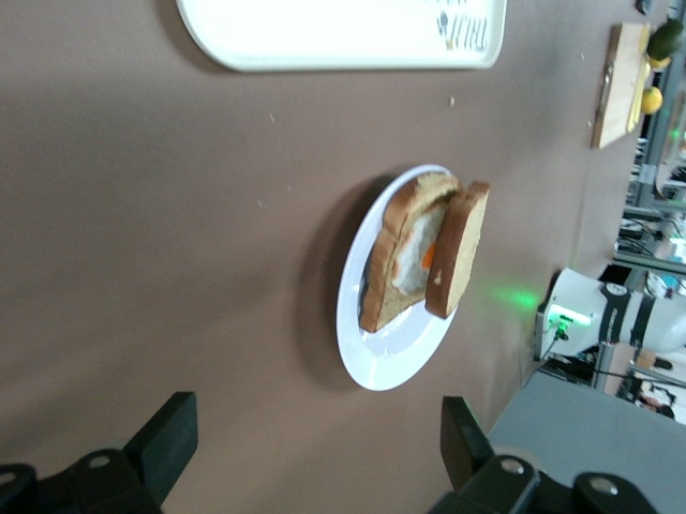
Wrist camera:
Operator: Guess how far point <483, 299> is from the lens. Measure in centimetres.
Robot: The camera is 63.1 centimetres from point <483, 299>.
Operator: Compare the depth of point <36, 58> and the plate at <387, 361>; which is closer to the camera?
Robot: Point <36, 58> is the nearer one.
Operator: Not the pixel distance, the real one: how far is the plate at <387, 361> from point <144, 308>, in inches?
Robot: The distance is about 9.6 inches.
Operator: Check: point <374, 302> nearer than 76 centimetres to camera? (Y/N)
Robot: Y
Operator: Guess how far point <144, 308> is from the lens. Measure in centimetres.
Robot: Point <144, 308> sits about 24.0 centimetres away.
